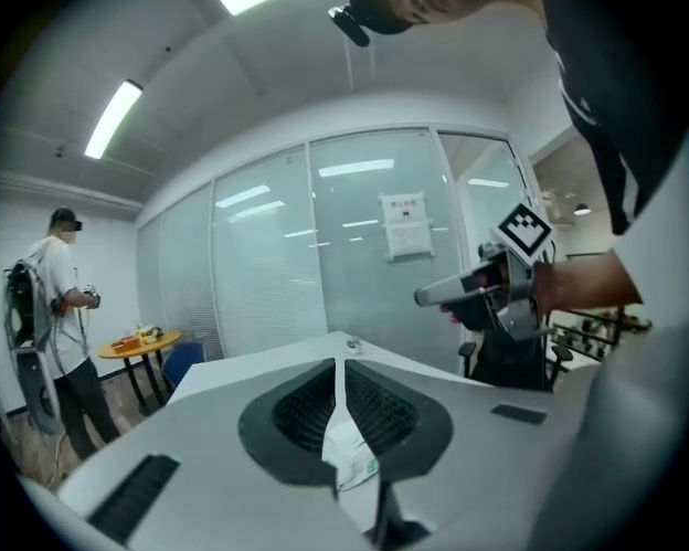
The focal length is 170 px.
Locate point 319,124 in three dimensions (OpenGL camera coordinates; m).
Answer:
(-0.234, 1.459, -1.267)

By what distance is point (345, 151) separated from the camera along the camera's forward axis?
122.3cm

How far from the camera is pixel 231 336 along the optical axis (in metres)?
1.446

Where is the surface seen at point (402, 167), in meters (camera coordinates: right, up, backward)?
(0.467, 0.869, -1.163)

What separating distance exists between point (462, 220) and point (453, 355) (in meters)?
1.072

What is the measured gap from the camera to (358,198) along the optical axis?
1.215m

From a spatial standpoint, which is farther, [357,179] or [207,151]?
[207,151]

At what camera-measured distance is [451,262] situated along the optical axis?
1.136 metres

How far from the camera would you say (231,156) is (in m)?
1.415

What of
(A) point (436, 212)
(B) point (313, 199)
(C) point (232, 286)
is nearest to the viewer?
(A) point (436, 212)

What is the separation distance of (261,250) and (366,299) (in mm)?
977

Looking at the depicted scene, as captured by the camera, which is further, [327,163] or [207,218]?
[207,218]

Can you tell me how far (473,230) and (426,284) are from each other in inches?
23.79

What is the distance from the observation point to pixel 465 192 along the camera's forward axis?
1122 mm

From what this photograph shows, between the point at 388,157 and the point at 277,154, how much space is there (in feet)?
3.357

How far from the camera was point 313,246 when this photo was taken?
127.0cm

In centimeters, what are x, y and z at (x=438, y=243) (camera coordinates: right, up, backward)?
(70.8, 24.0, -114.4)

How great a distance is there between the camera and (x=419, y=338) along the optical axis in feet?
3.859

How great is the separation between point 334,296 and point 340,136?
139.6cm

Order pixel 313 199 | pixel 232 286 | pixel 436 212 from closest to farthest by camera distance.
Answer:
pixel 436 212, pixel 313 199, pixel 232 286

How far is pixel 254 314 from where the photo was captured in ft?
4.534

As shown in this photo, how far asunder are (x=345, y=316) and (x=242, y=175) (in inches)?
67.13

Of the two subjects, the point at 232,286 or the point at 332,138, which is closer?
the point at 332,138
